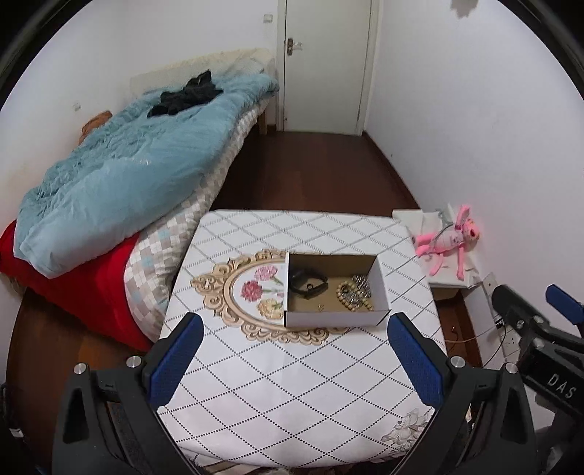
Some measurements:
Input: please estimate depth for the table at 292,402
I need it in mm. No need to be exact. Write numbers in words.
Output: two hundred ninety-nine millimetres
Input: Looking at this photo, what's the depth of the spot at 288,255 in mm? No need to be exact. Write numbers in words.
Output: four hundred fifteen millimetres
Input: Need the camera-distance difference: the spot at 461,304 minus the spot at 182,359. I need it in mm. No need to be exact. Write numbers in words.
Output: seven hundred thirty millimetres
